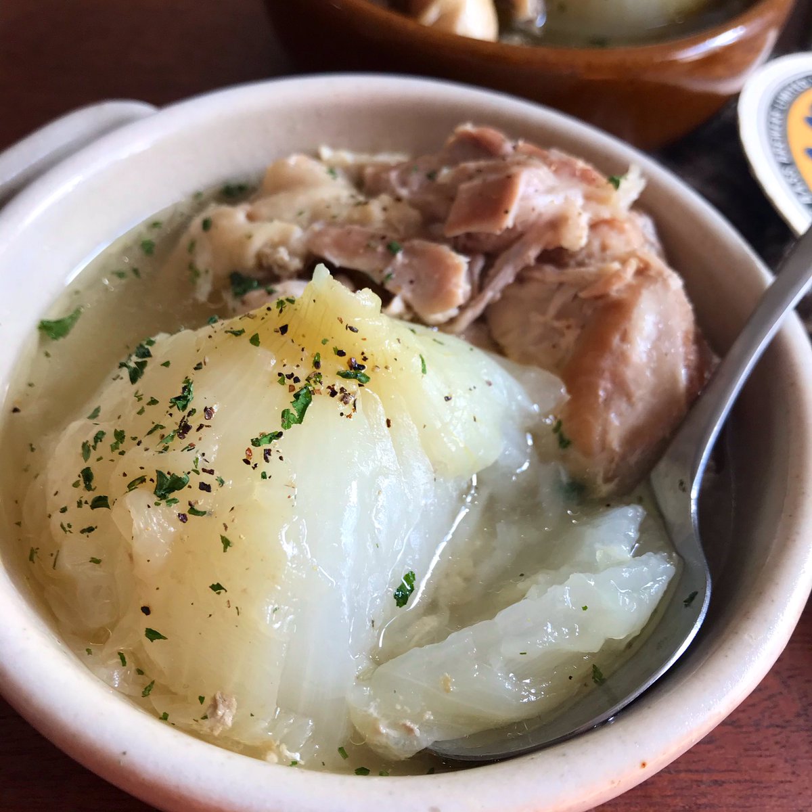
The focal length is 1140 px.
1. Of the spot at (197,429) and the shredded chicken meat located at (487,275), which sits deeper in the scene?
the shredded chicken meat located at (487,275)
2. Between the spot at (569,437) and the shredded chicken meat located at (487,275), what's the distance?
32 mm
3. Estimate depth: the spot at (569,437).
176 mm
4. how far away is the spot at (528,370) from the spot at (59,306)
78 mm
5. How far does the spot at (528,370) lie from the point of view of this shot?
181 mm
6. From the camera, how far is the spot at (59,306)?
189 mm
